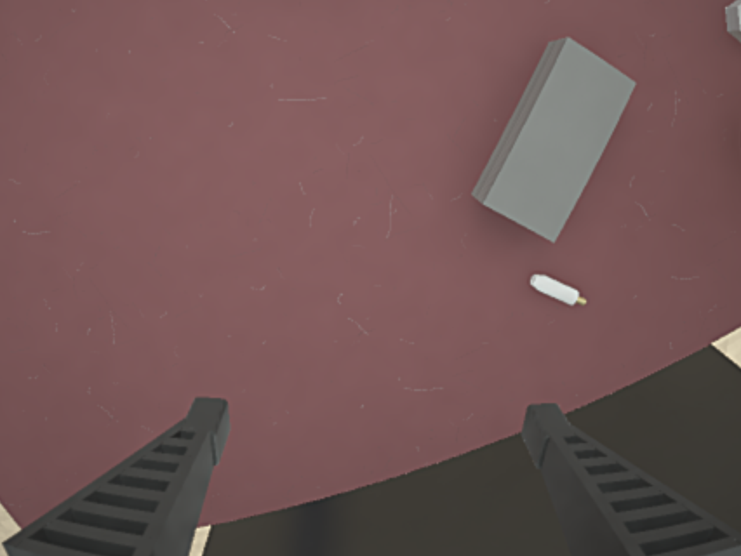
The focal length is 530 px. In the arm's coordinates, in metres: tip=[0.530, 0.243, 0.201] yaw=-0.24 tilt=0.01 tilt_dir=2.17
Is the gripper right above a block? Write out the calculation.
Block: at (554, 138)
Where the gripper would land: (364, 217)
Gap right in the image ≈ 0.117 m
Gap up in the image ≈ 0.064 m
Image right, in the arm's axes = (cos(yaw), sin(yaw)) = (cos(-0.24), sin(-0.24)) = (0.971, -0.238)
Image up, in the arm's axes = (-sin(yaw), cos(yaw)) = (0.238, 0.971)
Move = gap right · image right + gap up · image up = 0.117 · (0.971, -0.238) + 0.064 · (0.238, 0.971) = (0.129, 0.034) m
New position = tip + move = (0.530, 0.243) + (0.129, 0.034) = (0.659, 0.277) m
Distance to move = √(0.129² + 0.034²) = 0.133 m
Lined up (within 0.02 m)? 0.133 ≥ 0.02, so no
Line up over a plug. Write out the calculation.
Plug: at (557, 289)
Where the gripper would land: (364, 217)
Gap right in the image ≈ 0.143 m
Gap up in the image ≈ -0.046 m
Image right, in the arm's axes = (cos(yaw), sin(yaw)) = (cos(-0.24), sin(-0.24)) = (0.971, -0.238)
Image up, in the arm's axes = (-sin(yaw), cos(yaw)) = (0.238, 0.971)
Move = gap right · image right + gap up · image up = 0.143 · (0.971, -0.238) + (-0.046) · (0.238, 0.971) = (0.128, -0.079) m
New position = tip + move = (0.530, 0.243) + (0.128, -0.079) = (0.658, 0.164) m
Distance to move = √(0.128² + (-0.079)²) = 0.150 m
Lined up to begin with (within 0.02 m)? 0.150 ≥ 0.02, so no
